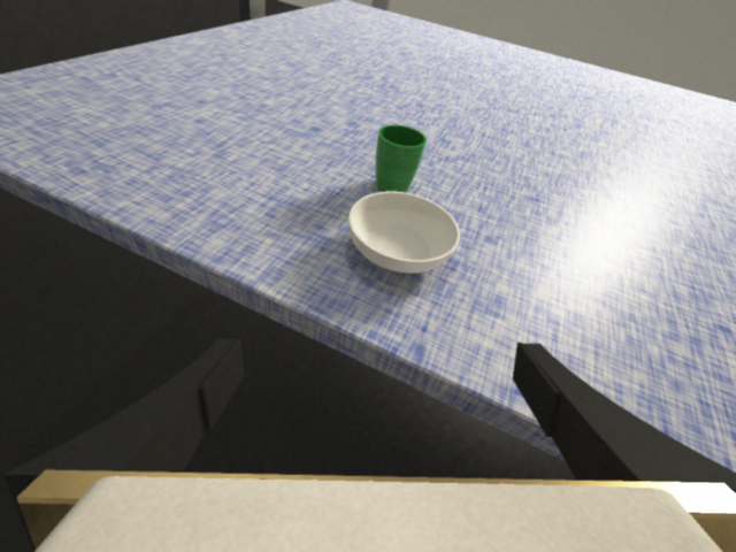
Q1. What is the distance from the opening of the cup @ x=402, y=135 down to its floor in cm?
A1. 6.1cm.

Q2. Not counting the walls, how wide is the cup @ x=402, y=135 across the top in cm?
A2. 4.8cm.

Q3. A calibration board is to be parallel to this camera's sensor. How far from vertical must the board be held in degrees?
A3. 45°.

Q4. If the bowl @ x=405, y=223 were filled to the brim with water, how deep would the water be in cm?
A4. 2.8cm.

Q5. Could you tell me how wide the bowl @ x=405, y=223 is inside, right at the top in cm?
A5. 9.8cm.

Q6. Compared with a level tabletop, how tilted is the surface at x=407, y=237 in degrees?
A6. 0°.

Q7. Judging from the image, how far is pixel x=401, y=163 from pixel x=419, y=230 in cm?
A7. 7.7cm.

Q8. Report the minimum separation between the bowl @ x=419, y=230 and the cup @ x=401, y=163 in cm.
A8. 3.9cm.

